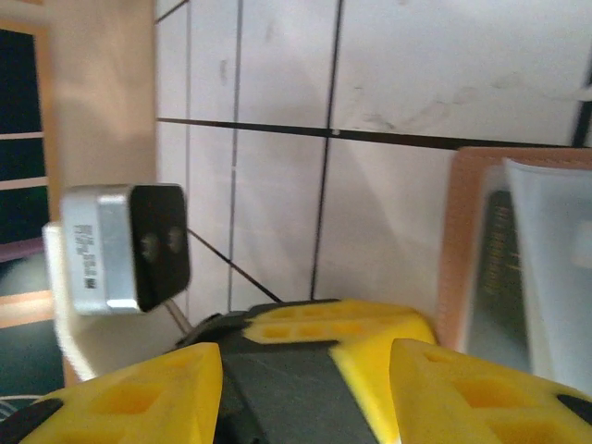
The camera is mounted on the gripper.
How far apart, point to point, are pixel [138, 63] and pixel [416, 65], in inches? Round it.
17
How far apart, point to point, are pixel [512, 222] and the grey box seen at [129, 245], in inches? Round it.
4
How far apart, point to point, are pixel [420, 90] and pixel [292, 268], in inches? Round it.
5
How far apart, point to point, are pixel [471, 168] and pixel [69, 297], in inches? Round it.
5
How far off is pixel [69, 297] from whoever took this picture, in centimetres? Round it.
12
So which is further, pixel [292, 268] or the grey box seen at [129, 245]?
pixel [292, 268]
